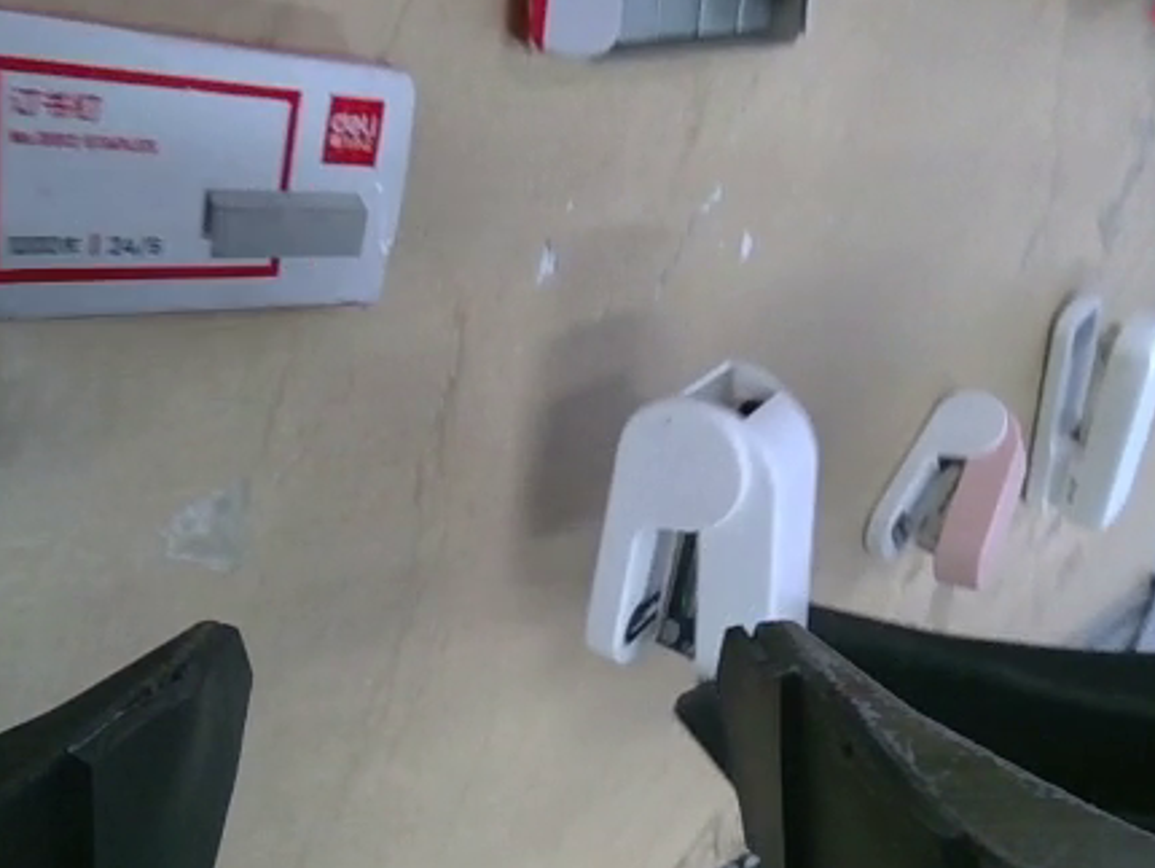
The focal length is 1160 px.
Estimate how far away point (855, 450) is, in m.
0.376
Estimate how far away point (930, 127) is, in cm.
33.2
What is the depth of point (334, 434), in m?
0.209
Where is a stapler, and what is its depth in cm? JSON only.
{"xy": [707, 533], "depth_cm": 21.4}
